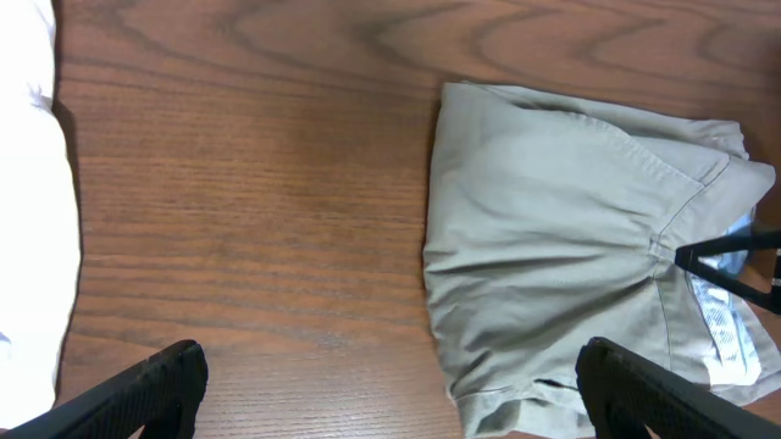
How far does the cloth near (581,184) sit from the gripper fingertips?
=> 27.8 centimetres
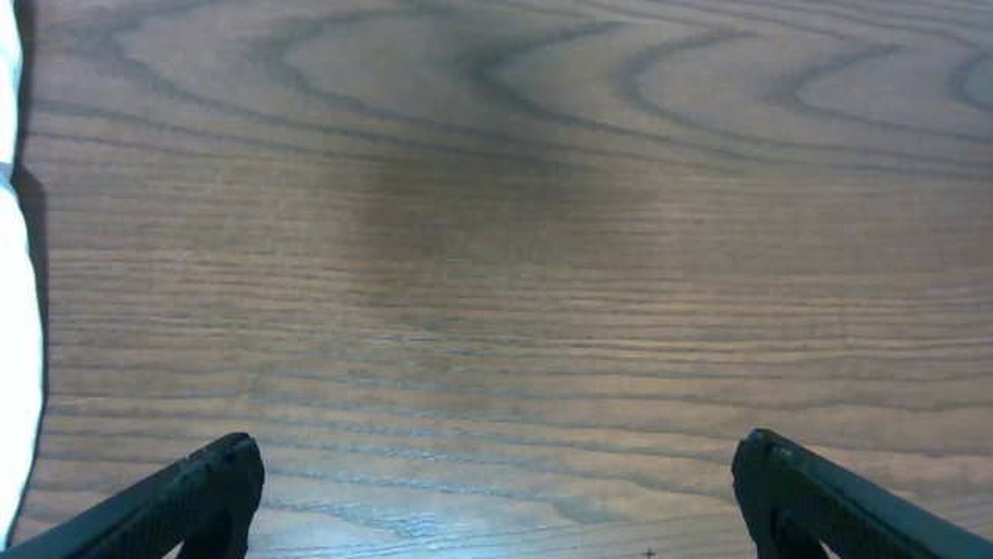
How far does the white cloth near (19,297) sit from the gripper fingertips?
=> 25.3 centimetres
